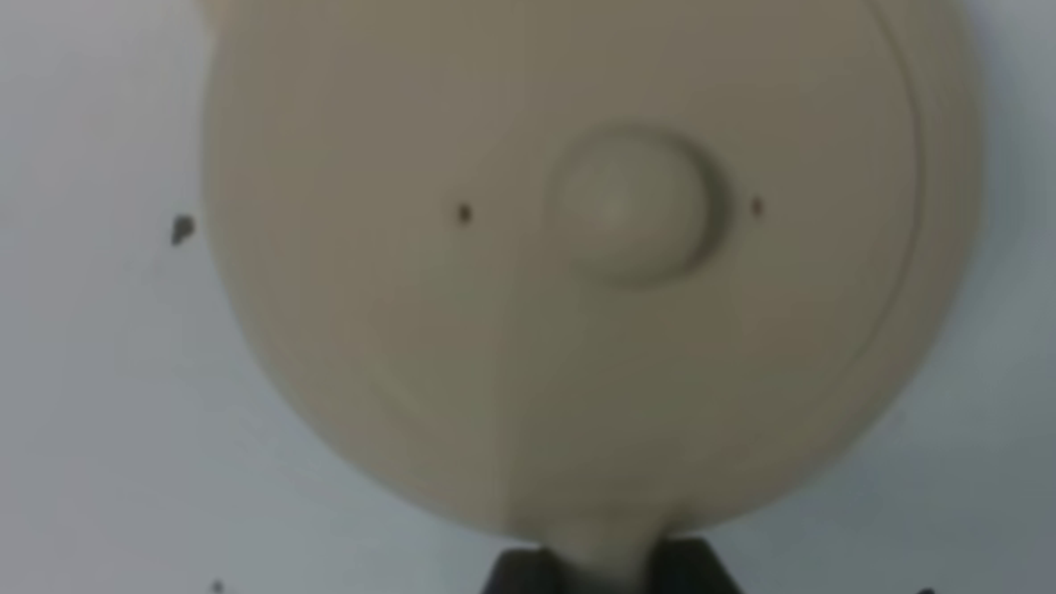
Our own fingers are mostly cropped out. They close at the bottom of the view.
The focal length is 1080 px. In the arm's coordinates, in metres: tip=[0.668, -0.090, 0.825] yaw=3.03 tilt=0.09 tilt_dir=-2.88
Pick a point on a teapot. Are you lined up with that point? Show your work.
Teapot: pixel (589, 207)
Spot straight below the gripper: (556, 405)
Error right in the image ≈ 0.005 m
Error up in the image ≈ 0.031 m
Image right, in the arm's axes = (cos(yaw), sin(yaw)) = (cos(3.03), sin(3.03)) = (-0.994, 0.111)
Image up, in the arm's axes = (-sin(yaw), cos(yaw)) = (-0.111, -0.994)
Move = error right * image right + error up * image up = 0.005 * (-0.994, 0.111) + 0.031 * (-0.111, -0.994) = (-0.008, -0.030) m
Goal = tip + move = (0.668, -0.090) + (-0.008, -0.030) = (0.660, -0.120) m
Length of the move = sqrt((-0.008)^2 + (-0.030)^2) = 0.031 m
Lined up (within 0.02 m)? 0.031 >= 0.02, so no
